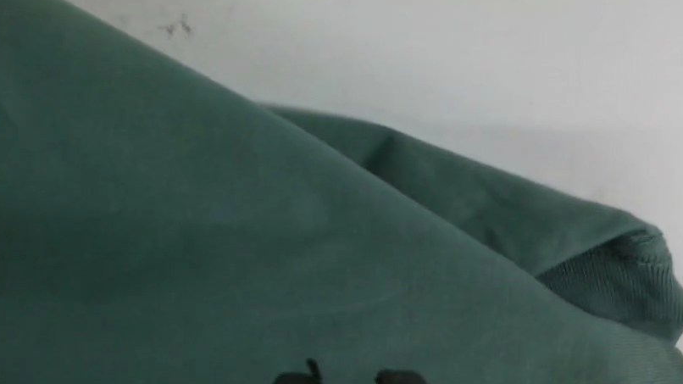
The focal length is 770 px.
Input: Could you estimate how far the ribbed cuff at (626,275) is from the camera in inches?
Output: 8 inches
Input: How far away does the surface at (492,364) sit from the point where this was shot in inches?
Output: 8 inches
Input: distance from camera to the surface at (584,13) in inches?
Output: 8 inches
